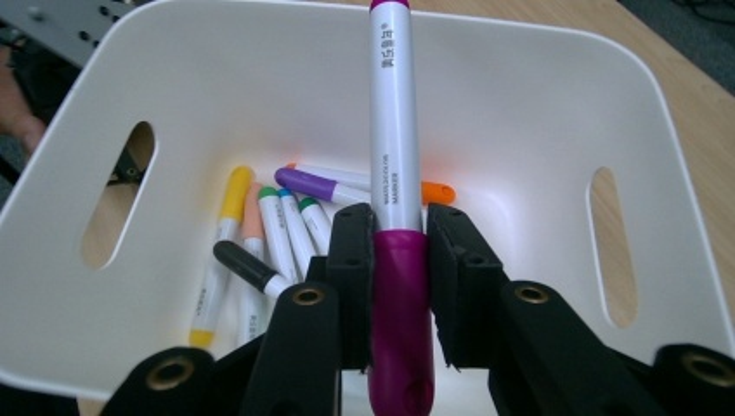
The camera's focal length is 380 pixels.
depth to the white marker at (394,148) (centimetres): 11.8
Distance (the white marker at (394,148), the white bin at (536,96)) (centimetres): 13.7
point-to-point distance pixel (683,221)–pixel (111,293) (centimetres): 25.9
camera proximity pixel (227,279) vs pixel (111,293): pixel (111,293)
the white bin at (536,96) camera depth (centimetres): 21.3
